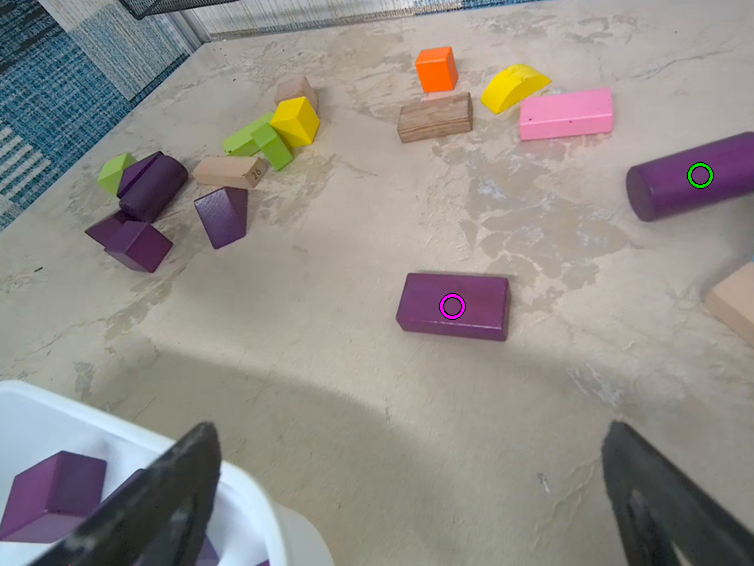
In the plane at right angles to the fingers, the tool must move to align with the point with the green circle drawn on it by 0.15m to the right and 0.02m up.
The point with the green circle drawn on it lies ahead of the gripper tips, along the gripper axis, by 0.13m.
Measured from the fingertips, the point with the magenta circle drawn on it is 0.12m away.
